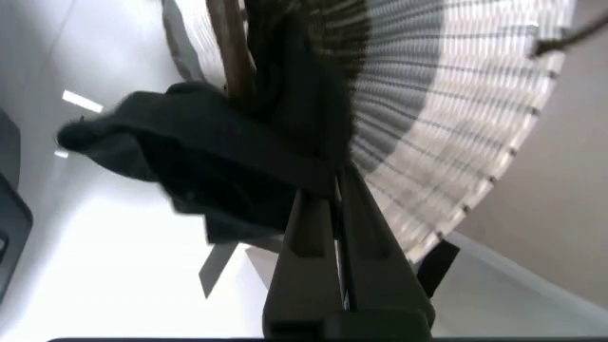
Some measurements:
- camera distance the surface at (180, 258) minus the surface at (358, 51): 15.2 centimetres
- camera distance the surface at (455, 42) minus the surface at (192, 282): -34.8 centimetres
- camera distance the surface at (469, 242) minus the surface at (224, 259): 17.6 centimetres
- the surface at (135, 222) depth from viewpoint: 63.6 centimetres
